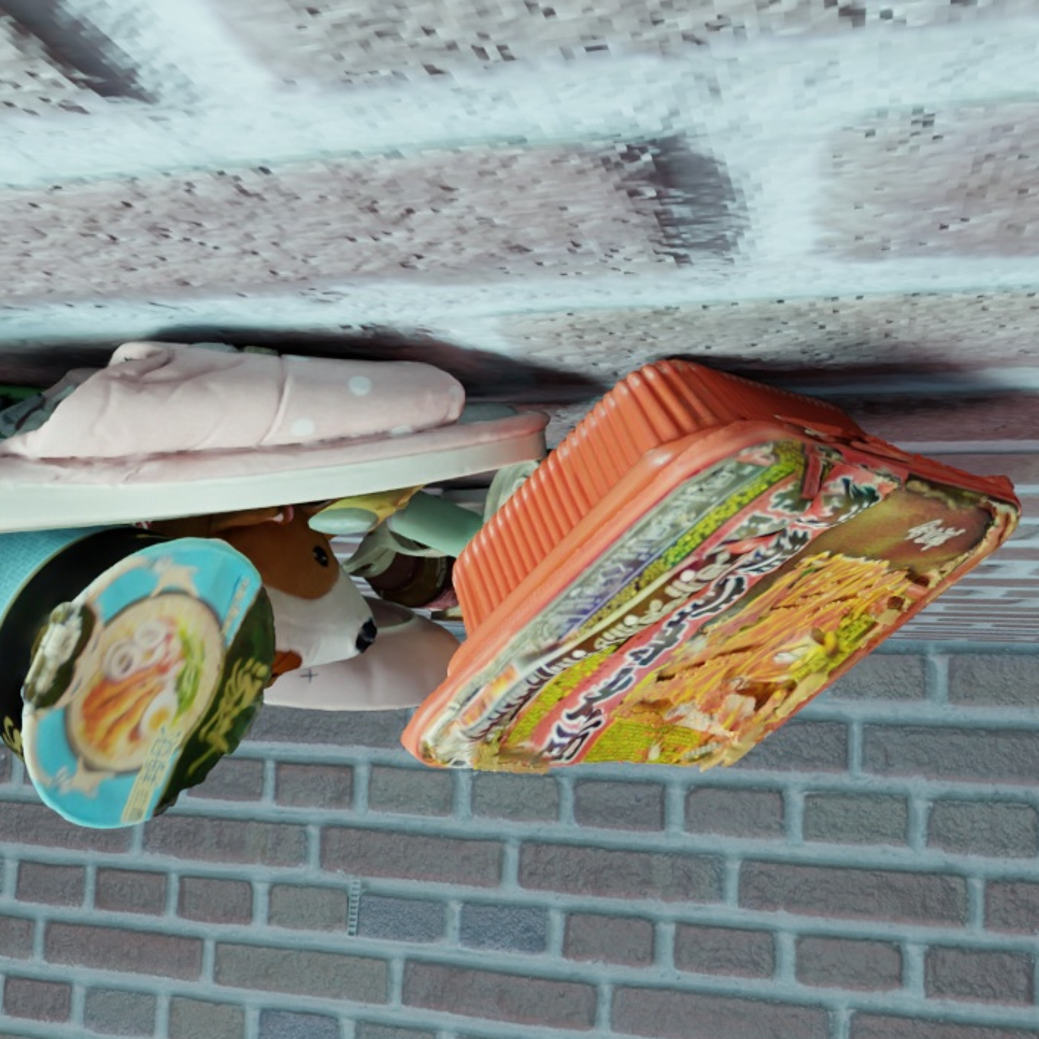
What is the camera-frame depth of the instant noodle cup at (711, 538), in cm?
45.8
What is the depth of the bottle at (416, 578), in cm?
92.5
